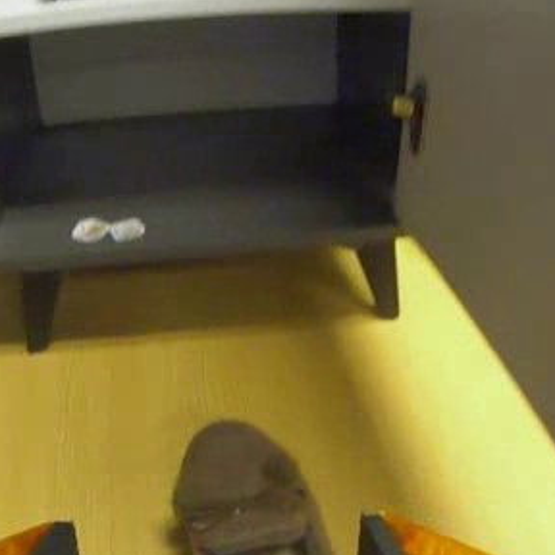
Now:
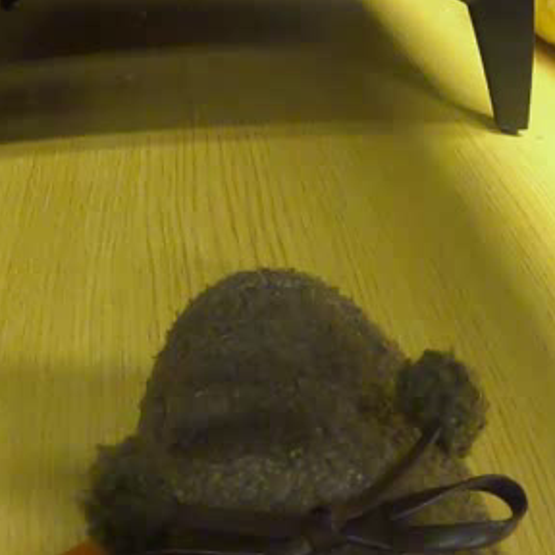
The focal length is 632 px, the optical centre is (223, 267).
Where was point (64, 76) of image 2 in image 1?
[121, 288]
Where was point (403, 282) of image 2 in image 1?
[312, 418]
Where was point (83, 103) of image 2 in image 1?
[136, 311]
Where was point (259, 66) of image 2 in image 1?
[241, 281]
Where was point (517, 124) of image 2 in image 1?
[393, 312]
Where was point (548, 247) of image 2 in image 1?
[398, 394]
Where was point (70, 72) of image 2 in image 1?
[124, 285]
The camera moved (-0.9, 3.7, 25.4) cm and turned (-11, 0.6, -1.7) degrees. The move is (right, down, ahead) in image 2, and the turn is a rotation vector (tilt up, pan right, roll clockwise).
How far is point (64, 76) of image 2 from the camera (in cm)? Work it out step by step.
Same point in image 1: (121, 288)
Lens distortion: too large to triangulate
Depth by eye ~ 36.8 cm
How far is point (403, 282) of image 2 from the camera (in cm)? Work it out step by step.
Same point in image 1: (312, 418)
Lens distortion: too large to triangulate
Depth by eye ~ 24.3 cm
